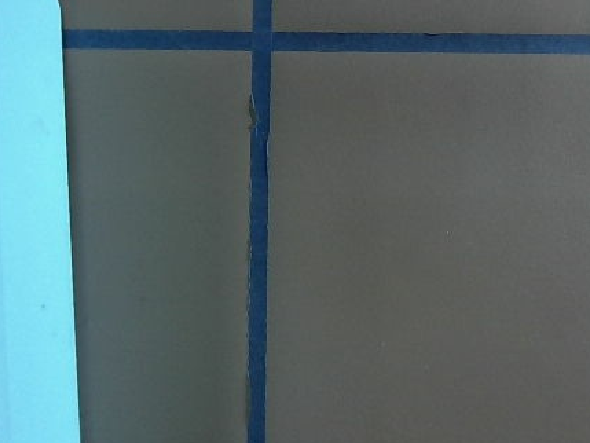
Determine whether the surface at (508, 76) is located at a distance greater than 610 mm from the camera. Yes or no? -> No
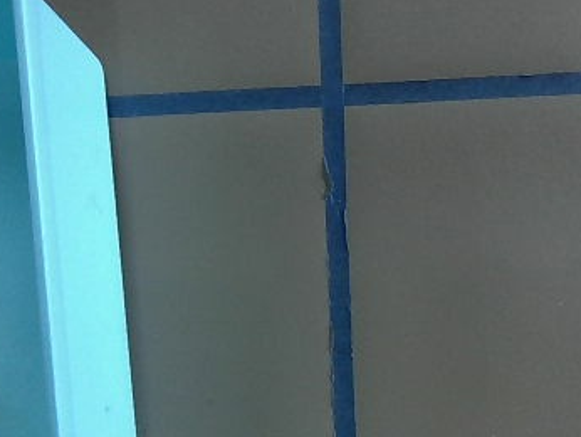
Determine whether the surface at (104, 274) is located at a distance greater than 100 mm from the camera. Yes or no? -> Yes
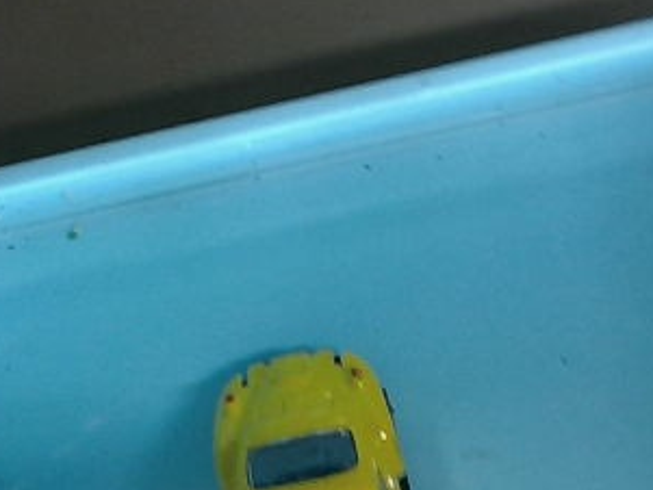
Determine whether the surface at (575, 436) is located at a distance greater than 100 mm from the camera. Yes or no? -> Yes
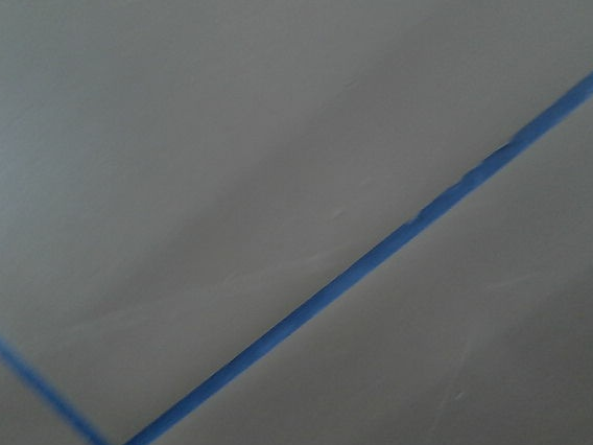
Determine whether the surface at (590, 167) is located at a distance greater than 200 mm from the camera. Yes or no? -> Yes
